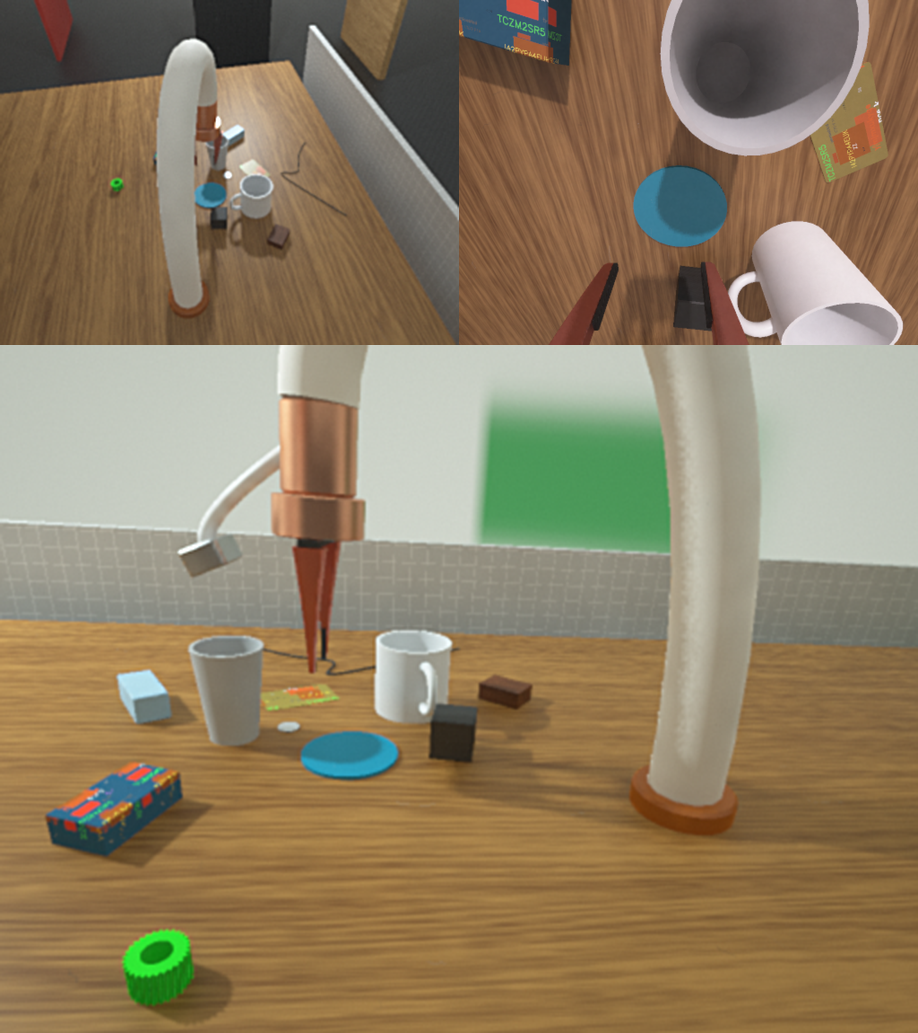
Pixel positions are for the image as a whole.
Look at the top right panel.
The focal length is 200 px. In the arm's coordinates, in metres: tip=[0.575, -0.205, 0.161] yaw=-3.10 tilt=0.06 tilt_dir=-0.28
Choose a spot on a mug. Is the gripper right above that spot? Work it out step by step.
Mug: pixel (810, 285)
Where the gripper would land: (674, 185)
Offset right in the picture ≈ 0.105 m
Offset up in the picture ≈ -0.045 m
Picture right, in the arm's axes = (cos(yaw), sin(yaw)) = (cos(-3.10), sin(-3.10)) = (-0.999, -0.042)
Picture up, in the arm's axes = (-sin(yaw), cos(yaw)) = (0.042, -0.999)
Move = offset right × picture right + offset up × picture up = 0.105 × (-0.999, -0.042) + (-0.045) × (0.042, -0.999) = (-0.107, 0.041) m
Goal = tip + move = (0.575, -0.205) + (-0.107, 0.041) = (0.468, -0.164) m
Distance to move = √((-0.107)² + 0.041²) = 0.115 m
Lined up (within 0.02 m)? 0.115 ≥ 0.02, so no
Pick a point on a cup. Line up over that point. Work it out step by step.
Cup: pixel (760, 67)
Where the gripper would land: (674, 185)
Offset right in the picture ≈ 0.059 m
Offset up in the picture ≈ 0.099 m
Picture right, in the arm's axes = (cos(yaw), sin(yaw)) = (cos(-3.10), sin(-3.10)) = (-0.999, -0.042)
Picture up, in the arm's axes = (-sin(yaw), cos(yaw)) = (0.042, -0.999)
Move = offset right × picture right + offset up × picture up = 0.059 × (-0.999, -0.042) + 0.099 × (0.042, -0.999) = (-0.055, -0.101) m
Goal = tip + move = (0.575, -0.205) + (-0.055, -0.101) = (0.520, -0.306) m
Distance to move = √((-0.055)² + (-0.101)²) = 0.115 m
Lined up before moving (within 0.02 m)? 0.115 ≥ 0.02, so no
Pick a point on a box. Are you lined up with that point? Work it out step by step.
Box: pixel (520, 26)
Where the gripper would land: (674, 185)
Offset right in the picture ≈ -0.092 m
Offset up in the picture ≈ 0.118 m
Picture right, in the arm's axes = (cos(yaw), sin(yaw)) = (cos(-3.10), sin(-3.10)) = (-0.999, -0.042)
Picture up, in the arm's axes = (-sin(yaw), cos(yaw)) = (0.042, -0.999)
Move = offset right × picture right + offset up × picture up = -0.092 × (-0.999, -0.042) + 0.118 × (0.042, -0.999) = (0.097, -0.114) m
Goal = tip + move = (0.575, -0.205) + (0.097, -0.114) = (0.672, -0.319) m
Distance to move = √(0.097² + (-0.114)²) = 0.150 m
Lined up (within 0.02 m)? 0.150 ≥ 0.02, so no
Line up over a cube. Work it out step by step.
Cube: pixel (689, 300)
Where the gripper would land: (674, 185)
Offset right in the picture ≈ 0.018 m
Offset up in the picture ≈ -0.106 m
Picture right, in the arm's axes = (cos(yaw), sin(yaw)) = (cos(-3.10), sin(-3.10)) = (-0.999, -0.042)
Picture up, in the arm's axes = (-sin(yaw), cos(yaw)) = (0.042, -0.999)
Move = offset right × picture right + offset up × picture up = 0.018 × (-0.999, -0.042) + (-0.106) × (0.042, -0.999) = (-0.022, 0.105) m
Goal = tip + move = (0.575, -0.205) + (-0.022, 0.105) = (0.553, -0.100) m
Distance to move = √((-0.022)² + 0.105²) = 0.107 m
Lined up before moving (within 0.02 m)? 0.107 ≥ 0.02, so no
